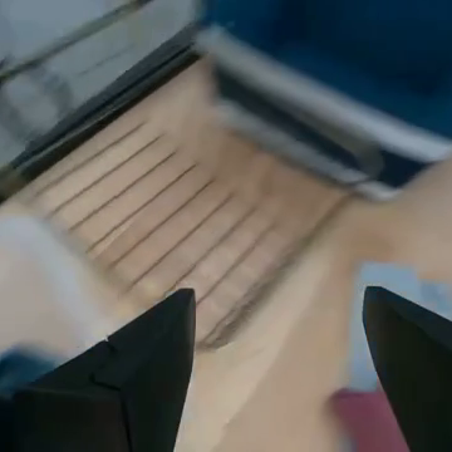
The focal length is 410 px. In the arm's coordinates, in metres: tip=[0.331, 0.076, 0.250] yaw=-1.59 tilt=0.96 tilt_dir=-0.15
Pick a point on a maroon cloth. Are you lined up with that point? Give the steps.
Maroon cloth: at (363, 408)
Where the gripper would land if lowered vertically: (194, 437)
Gap right in the picture ≈ 0.126 m
Gap up in the picture ≈ 0.017 m
Picture right, in the arm's axes = (cos(yaw), sin(yaw)) = (cos(-1.59), sin(-1.59)) = (-0.019, -1.000)
Picture up, in the arm's axes = (-sin(yaw), cos(yaw)) = (1.000, -0.019)
Move = gap right × picture right + gap up × picture up = 0.126 × (-0.019, -1.000) + 0.017 × (1.000, -0.019) = (0.015, -0.126) m
Target = tip + move = (0.331, 0.076) + (0.015, -0.126) = (0.346, -0.050) m
Distance to move = √(0.015² + (-0.126)²) = 0.127 m
Lined up (within 0.02 m)? 0.127 ≥ 0.02, so no
